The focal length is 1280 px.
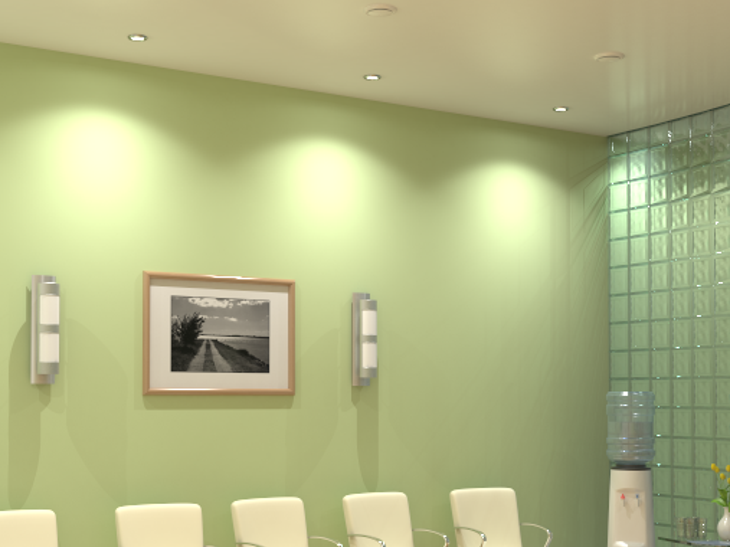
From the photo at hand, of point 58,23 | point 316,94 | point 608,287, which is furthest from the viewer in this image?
point 608,287

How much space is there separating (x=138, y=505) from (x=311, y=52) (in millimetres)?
2647

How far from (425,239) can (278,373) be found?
4.66 ft

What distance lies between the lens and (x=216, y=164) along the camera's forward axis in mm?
7498

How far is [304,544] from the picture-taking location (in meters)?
7.37

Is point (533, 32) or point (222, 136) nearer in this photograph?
point (533, 32)

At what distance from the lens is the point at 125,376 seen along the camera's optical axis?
23.1 feet

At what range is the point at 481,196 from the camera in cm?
864

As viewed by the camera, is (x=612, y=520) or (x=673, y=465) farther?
(x=673, y=465)

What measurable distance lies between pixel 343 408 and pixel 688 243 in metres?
2.62

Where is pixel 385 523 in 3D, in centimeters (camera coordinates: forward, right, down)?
(774, 12, 153)

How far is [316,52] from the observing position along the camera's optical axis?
7.06m

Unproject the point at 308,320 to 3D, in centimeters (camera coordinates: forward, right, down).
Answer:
(778, -34, 29)

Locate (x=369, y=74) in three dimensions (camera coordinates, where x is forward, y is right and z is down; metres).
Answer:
(7.53, 0.02, -1.16)

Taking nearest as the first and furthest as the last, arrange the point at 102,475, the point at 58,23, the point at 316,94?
the point at 58,23 < the point at 102,475 < the point at 316,94

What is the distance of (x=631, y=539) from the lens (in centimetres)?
798

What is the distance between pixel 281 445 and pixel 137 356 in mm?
1077

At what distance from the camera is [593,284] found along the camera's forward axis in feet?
30.1

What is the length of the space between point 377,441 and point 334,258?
3.87 feet

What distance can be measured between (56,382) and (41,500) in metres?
0.64

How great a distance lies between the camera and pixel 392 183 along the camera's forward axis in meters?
8.22

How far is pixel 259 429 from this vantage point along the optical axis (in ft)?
24.7
